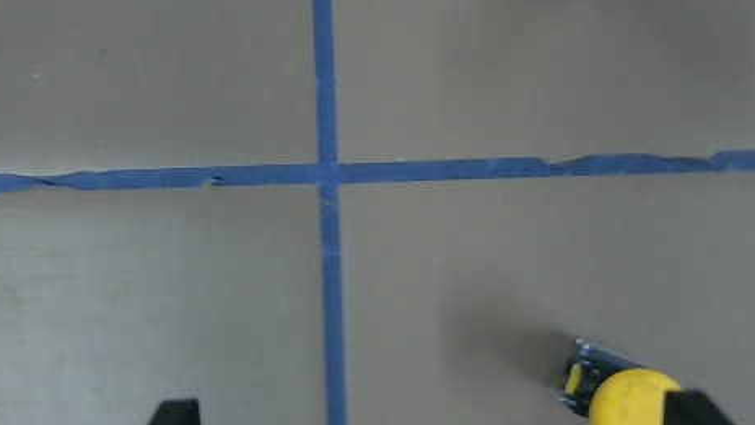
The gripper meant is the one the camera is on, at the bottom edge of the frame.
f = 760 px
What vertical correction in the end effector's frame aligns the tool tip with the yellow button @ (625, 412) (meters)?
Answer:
down: 0.056 m
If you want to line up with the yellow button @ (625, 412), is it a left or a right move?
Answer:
right
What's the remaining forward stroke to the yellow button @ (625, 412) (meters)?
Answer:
~0.115 m
